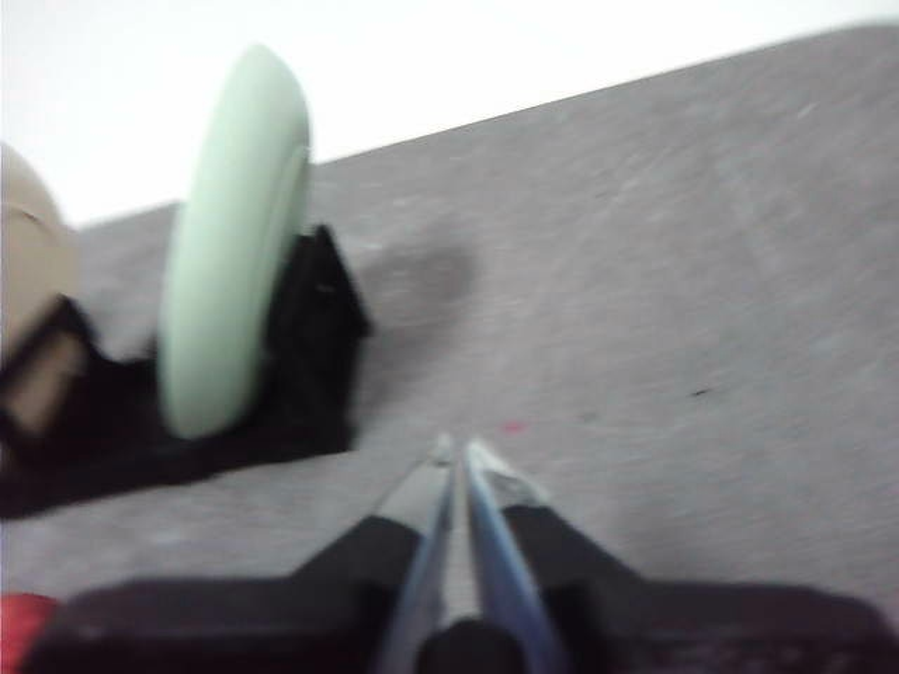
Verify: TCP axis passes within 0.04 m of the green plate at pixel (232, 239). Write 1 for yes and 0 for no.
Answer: 0
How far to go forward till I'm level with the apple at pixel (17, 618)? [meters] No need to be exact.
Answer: ~0.04 m.
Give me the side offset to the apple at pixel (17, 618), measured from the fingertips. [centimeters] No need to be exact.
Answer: 14 cm to the left.
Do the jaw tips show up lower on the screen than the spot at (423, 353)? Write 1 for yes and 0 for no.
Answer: 1.
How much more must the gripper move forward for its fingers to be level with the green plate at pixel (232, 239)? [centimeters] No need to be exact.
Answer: ~13 cm.
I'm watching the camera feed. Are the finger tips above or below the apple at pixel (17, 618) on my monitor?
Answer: Above.
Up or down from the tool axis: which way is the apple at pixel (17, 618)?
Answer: Down.
